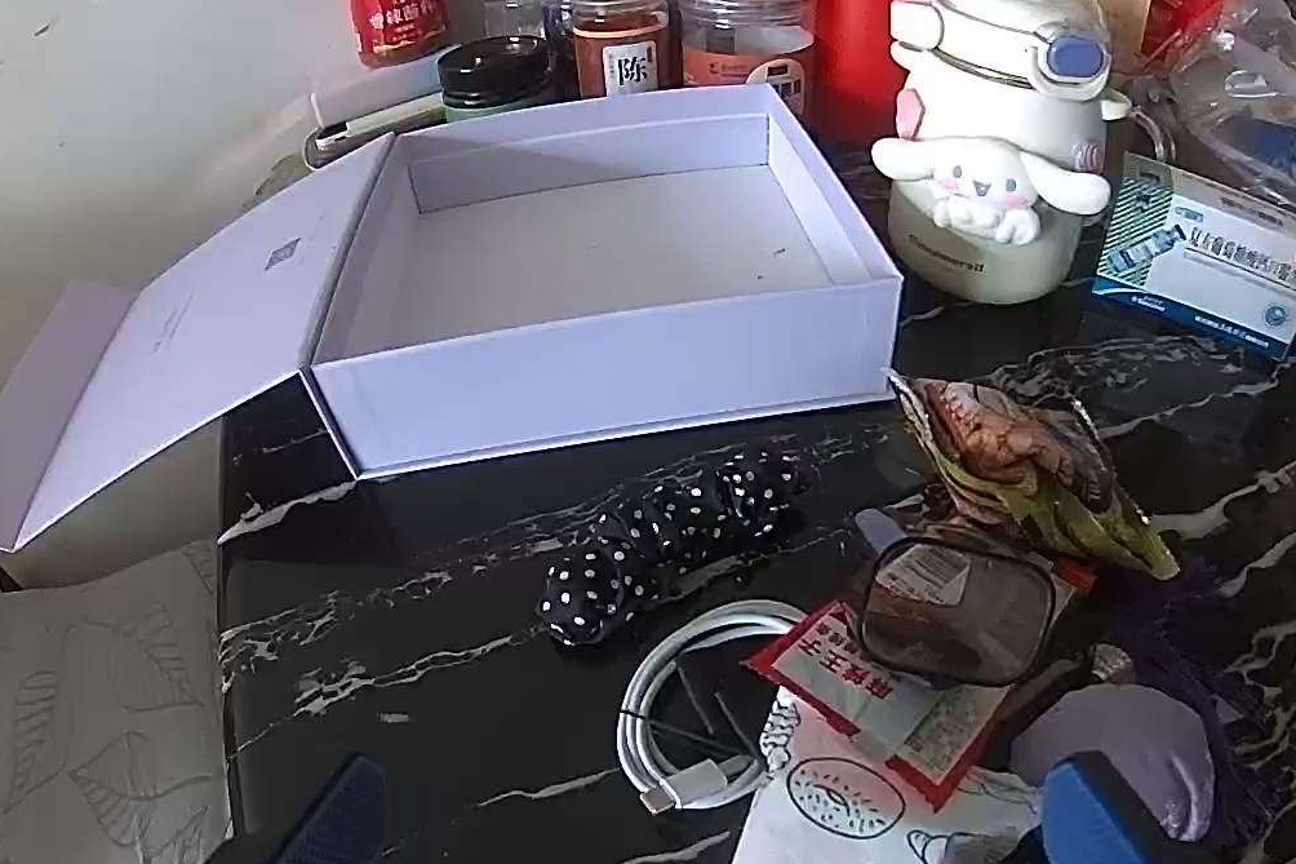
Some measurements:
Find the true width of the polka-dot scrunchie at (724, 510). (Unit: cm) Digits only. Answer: 3
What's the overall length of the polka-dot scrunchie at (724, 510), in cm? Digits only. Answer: 10
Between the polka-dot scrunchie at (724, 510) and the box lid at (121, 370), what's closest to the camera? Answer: polka-dot scrunchie
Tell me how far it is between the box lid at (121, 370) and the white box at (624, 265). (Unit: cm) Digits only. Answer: 29
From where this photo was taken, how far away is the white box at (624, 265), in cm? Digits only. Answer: 39
